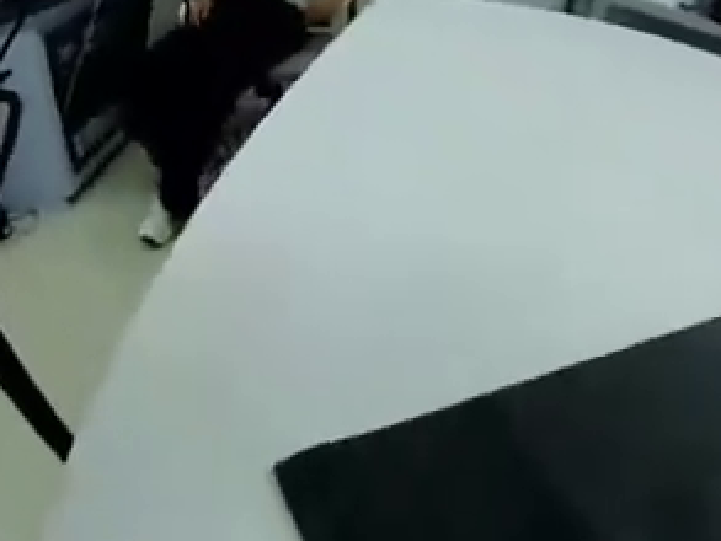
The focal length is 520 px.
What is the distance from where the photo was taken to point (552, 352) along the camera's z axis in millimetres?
216

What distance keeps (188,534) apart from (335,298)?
12.6cm

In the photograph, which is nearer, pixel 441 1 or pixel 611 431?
pixel 611 431

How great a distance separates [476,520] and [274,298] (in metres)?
0.138

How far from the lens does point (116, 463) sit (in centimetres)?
18.1

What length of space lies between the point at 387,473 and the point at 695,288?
0.203m

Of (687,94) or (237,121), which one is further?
(237,121)

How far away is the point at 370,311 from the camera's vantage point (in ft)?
0.784

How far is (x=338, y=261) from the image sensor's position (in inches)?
10.51

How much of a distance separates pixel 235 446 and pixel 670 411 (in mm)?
179

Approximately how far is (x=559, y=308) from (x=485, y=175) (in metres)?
0.127

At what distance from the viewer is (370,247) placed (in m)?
0.275

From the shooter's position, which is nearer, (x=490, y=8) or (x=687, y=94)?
(x=687, y=94)

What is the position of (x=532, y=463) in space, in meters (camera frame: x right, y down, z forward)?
(0.062, 0.071, 0.174)

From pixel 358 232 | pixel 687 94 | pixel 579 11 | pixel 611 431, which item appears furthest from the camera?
pixel 579 11

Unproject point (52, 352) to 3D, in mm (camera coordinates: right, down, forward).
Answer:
(-877, 179, 1268)

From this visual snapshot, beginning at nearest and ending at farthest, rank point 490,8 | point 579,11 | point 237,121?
1. point 490,8
2. point 237,121
3. point 579,11

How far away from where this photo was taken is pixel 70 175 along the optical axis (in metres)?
1.703

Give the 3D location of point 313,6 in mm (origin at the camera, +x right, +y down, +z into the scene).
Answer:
(-182, -784, 1420)

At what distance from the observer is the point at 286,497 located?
0.169 meters

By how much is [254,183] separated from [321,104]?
0.133m

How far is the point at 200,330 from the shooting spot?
23.3 centimetres

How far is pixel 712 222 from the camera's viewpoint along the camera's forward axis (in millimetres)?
306
